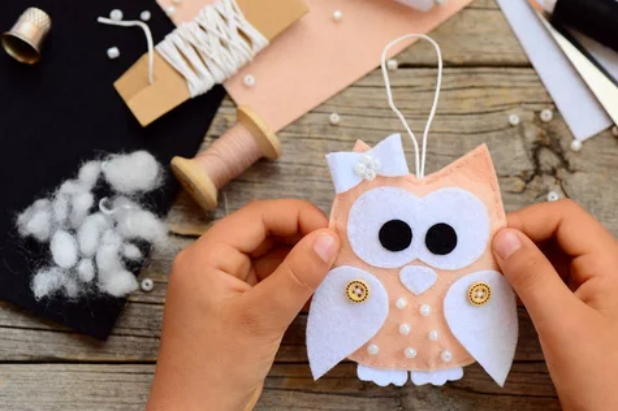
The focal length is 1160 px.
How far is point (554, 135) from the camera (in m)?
0.50
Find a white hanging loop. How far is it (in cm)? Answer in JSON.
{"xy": [433, 103], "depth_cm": 49.5}
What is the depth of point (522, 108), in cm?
50.3
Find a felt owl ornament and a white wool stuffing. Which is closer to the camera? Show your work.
Felt owl ornament: pixel (414, 267), depth ≈ 43.0 cm
White wool stuffing: pixel (95, 228), depth ≈ 47.9 cm
Compare the depths: 43.0 < 47.9
Closer: felt owl ornament
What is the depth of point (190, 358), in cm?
43.1
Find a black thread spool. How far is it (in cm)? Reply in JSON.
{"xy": [614, 25], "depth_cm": 48.7}
